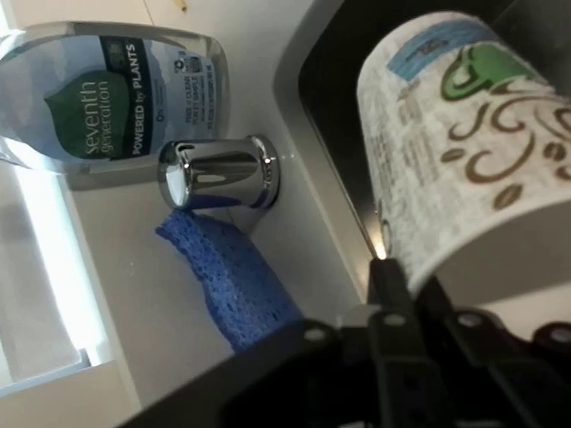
Is it the blue sponge at [229, 276] or the white paper coffee cup at [475, 128] that's closer to the camera?
Answer:
The white paper coffee cup.
Is it the point at [512, 286] or the point at [429, 243] that's closer to the camera?
Answer:
The point at [429, 243].
Is it the point at [107, 343] or the point at [456, 131] that's closer to the camera?
Answer:
The point at [456, 131].
